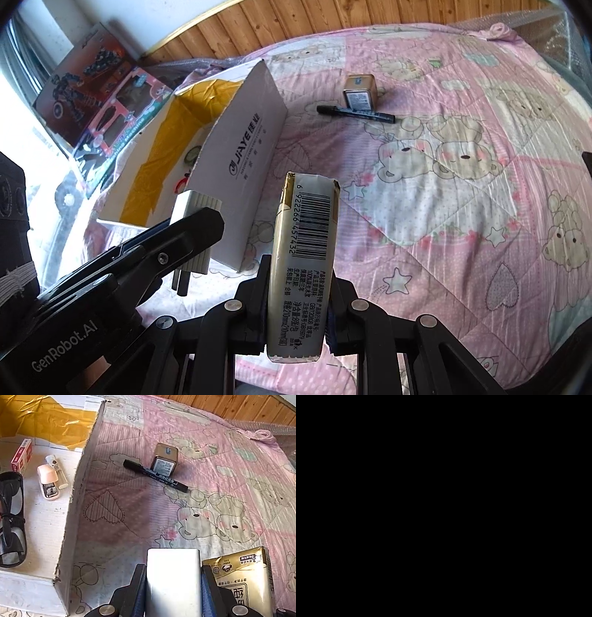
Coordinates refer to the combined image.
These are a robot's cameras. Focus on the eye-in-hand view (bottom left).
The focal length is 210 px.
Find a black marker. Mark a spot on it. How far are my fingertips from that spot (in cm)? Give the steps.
Where the fingertips would meet: at (172, 570), depth ~ 13.1 cm
Black marker: at (156, 476), depth ~ 39.5 cm
Forward = object depth - fingertip depth = 39.5 - 13.1 = 26.4 cm
Right of the fingertips ~ -3.1 cm
Down from the fingertips ~ -11.1 cm
Straight-line distance = sqrt(forward**2 + right**2 + down**2) = sqrt(26.4**2 + (-3.1)**2 + (-11.1)**2) = 28.8 cm
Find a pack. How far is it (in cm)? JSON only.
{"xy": [244, 581], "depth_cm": 13.7}
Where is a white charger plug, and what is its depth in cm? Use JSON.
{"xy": [173, 592], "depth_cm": 10.4}
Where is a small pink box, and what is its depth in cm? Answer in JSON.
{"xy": [21, 455], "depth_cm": 26.1}
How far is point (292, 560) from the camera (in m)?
0.418
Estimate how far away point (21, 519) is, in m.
0.234
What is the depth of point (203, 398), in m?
0.685
